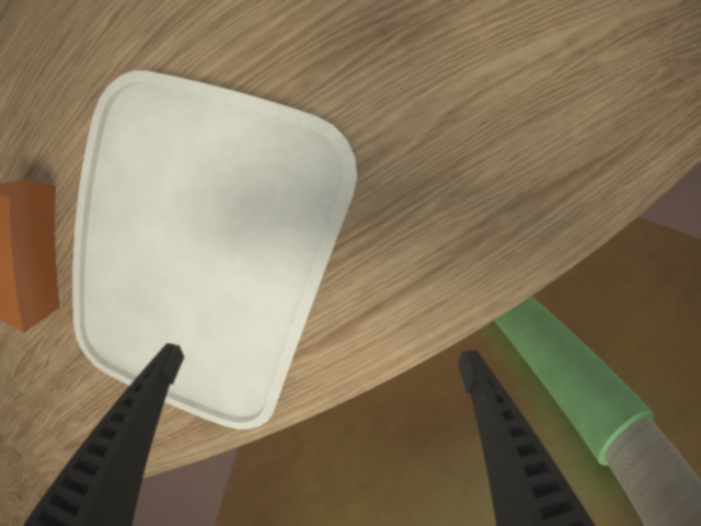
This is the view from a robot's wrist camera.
depth to the point at (416,32) - 6.8 in
true distance the tray at pixel (204,238) to the block at pixel (27,253) - 6.0 in
range to the tray at pixel (204,238) - 8.2 in
the block at pixel (27,253) depth value - 6.9 in
the point at (560,216) to the point at (349,161) dist - 6.0 in
